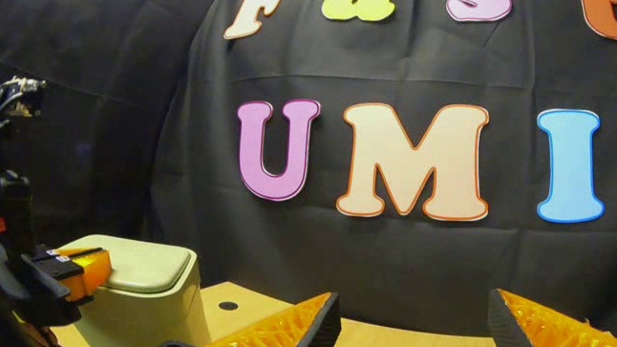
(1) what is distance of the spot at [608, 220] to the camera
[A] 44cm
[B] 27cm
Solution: [A] 44cm
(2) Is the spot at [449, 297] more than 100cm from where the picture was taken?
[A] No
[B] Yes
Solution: [A] No
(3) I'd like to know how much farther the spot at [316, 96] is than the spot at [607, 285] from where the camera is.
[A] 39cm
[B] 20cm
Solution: [A] 39cm
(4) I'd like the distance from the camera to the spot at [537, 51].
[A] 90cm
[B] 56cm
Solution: [B] 56cm
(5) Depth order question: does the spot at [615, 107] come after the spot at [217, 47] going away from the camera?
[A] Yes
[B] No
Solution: [B] No
